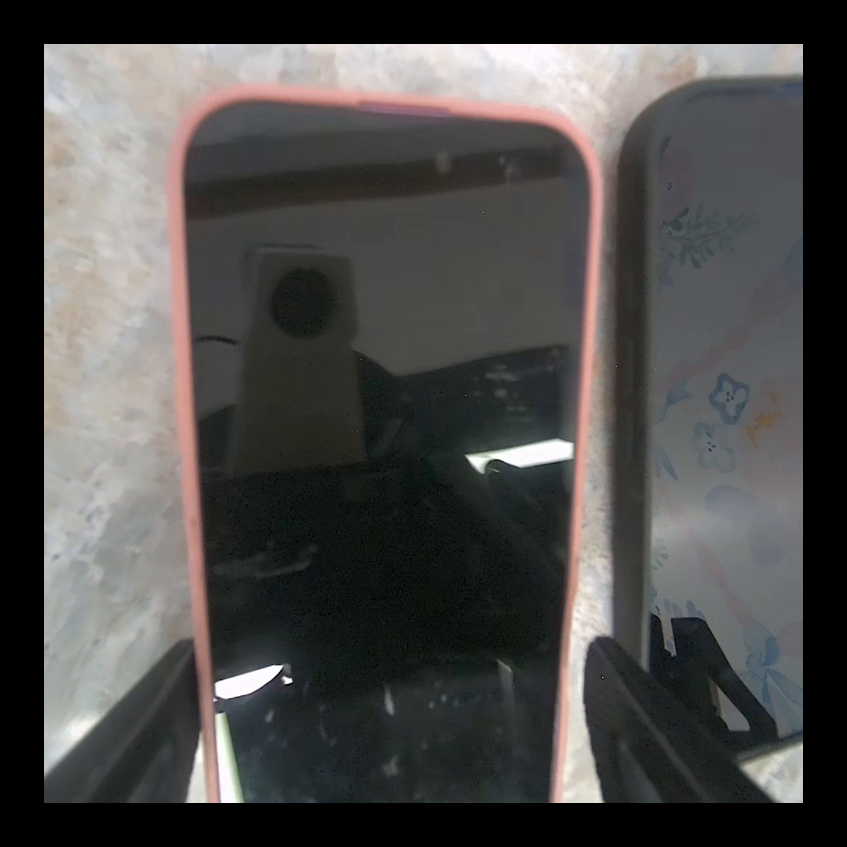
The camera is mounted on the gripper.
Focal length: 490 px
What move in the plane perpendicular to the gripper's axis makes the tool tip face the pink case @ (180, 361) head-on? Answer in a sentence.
Before approaching the pink case @ (180, 361), the arm must first move 1.3 in left and 2.2 in up.
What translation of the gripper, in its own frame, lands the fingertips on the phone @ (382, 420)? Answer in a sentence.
The end effector reaches the phone @ (382, 420) with its fingertips after moving 0.0 in left, 1.7 in up and 0.6 in forward.
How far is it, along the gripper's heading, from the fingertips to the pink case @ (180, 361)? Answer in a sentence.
For the fingertips to be even with the pink case @ (180, 361), the arm must advance 0.4 in.
